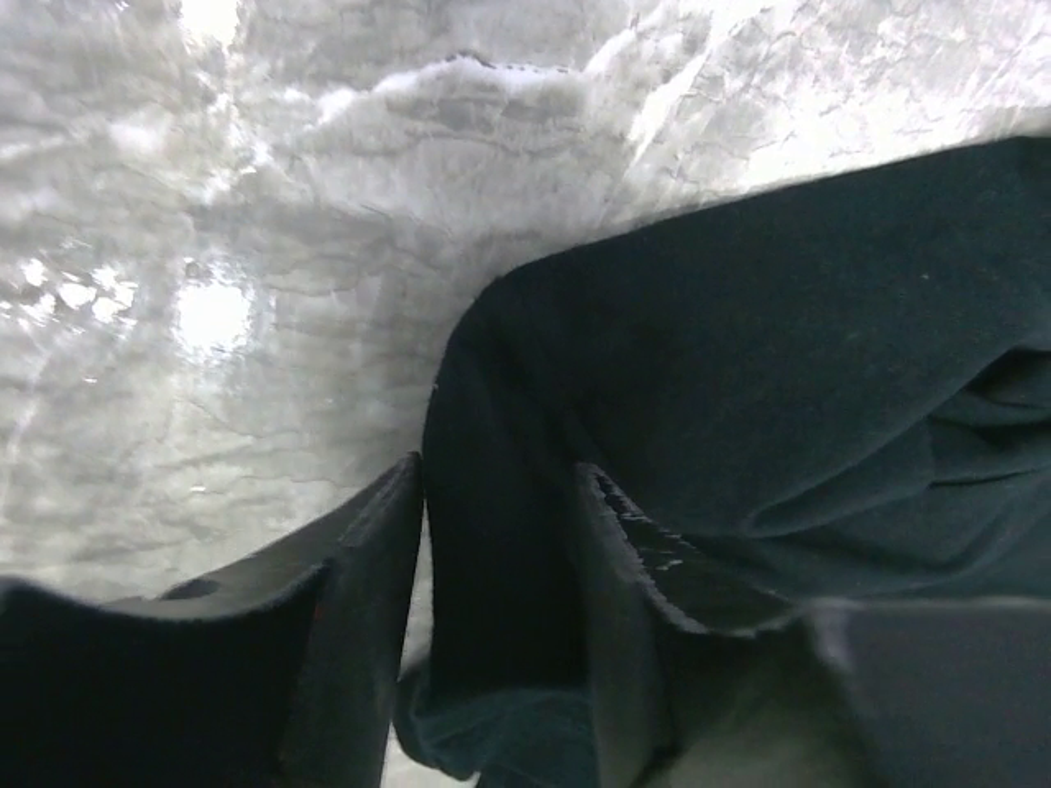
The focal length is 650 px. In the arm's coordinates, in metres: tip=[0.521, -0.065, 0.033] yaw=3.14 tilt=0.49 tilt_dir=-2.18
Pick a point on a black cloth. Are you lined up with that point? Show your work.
Black cloth: pixel (805, 368)
Going straight down, the gripper lands at: (497, 474)
Gap right in the picture ≈ 0.076 m
Gap up in the picture ≈ 0.019 m
Picture right, in the arm's axes = (cos(yaw), sin(yaw)) = (cos(3.14), sin(3.14)) = (-1.000, 0.002)
Picture up, in the arm's axes = (-sin(yaw), cos(yaw)) = (-0.002, -1.000)
Move = gap right · picture right + gap up · picture up = 0.076 · (-1.000, 0.002) + 0.019 · (-0.002, -1.000) = (-0.076, -0.019) m
Target = tip + move = (0.521, -0.065) + (-0.076, -0.019) = (0.445, -0.084) m
Length of the move = √((-0.076)² + (-0.019)²) = 0.078 m
Lined up (within 0.02 m)? 0.078 ≥ 0.02, so no
